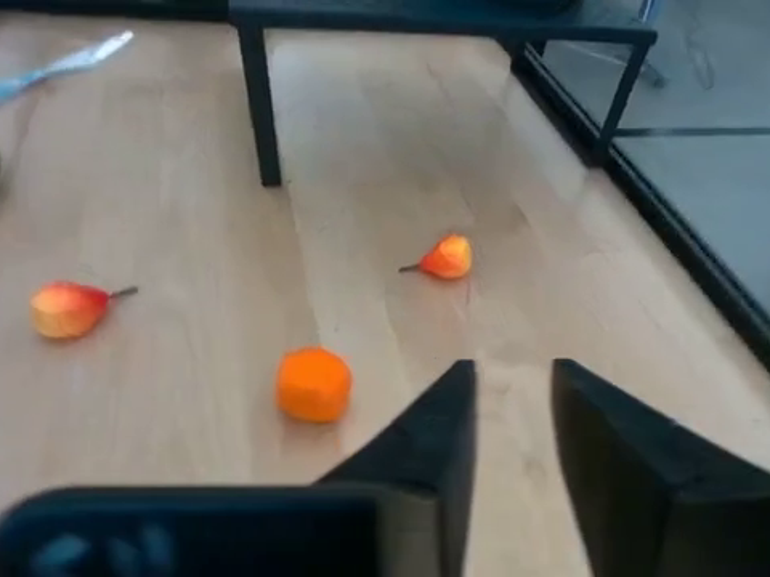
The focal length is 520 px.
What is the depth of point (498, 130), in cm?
53.7
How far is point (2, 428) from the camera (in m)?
0.255
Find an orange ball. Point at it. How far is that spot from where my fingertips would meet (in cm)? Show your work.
Where the fingertips would meet: at (511, 379), depth ≈ 10.9 cm
Orange ball: at (315, 375), depth ≈ 26.9 cm
Ahead = object depth - fingertip depth = 26.9 - 10.9 = 16.0 cm
Right of the fingertips ≈ -8.7 cm
Down from the fingertips ≈ 2.6 cm
Straight-line distance = √(ahead² + right² + down²) = √(16.0² + (-8.7)² + 2.6²) = 18.4 cm
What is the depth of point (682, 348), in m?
0.373
